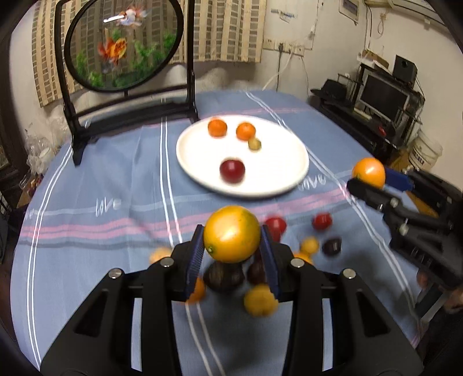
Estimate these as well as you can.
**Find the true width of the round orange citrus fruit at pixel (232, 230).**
approx. 3.5 cm

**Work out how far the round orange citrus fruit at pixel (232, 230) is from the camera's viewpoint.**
approx. 10.1 cm

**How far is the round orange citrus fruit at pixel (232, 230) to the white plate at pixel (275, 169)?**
approx. 25.2 cm

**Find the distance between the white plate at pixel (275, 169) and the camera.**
approx. 33.2 cm

